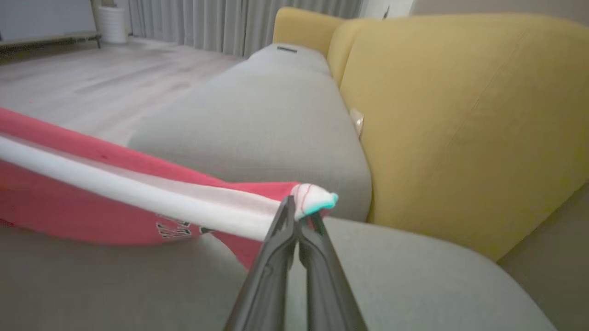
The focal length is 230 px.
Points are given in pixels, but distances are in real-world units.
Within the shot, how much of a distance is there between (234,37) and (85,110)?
2.51 meters

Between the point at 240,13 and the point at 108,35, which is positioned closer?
the point at 108,35

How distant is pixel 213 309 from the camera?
0.599 feet

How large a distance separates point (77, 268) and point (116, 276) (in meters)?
0.03

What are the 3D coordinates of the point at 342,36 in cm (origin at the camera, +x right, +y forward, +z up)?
(32.7, 155.2, 102.1)

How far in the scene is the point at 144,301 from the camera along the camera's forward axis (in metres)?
0.18

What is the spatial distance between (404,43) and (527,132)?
1.276ft

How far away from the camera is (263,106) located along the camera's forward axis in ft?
2.05

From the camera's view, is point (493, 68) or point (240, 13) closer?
point (493, 68)

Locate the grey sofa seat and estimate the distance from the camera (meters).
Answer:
(414, 285), 0.250 meters

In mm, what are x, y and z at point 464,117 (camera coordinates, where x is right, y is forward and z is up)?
(259, 340, 102)

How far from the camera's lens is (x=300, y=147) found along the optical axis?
50.7 centimetres

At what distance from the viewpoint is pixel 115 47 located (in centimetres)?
238.7

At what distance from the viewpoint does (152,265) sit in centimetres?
20.3

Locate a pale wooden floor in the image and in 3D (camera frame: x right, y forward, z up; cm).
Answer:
(114, 68), at (-147.4, 180.4, 94.6)

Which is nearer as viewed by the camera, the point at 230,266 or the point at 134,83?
the point at 230,266

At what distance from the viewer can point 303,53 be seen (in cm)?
178.5

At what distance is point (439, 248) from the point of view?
326 mm

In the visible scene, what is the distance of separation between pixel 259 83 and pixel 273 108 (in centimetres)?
23.8
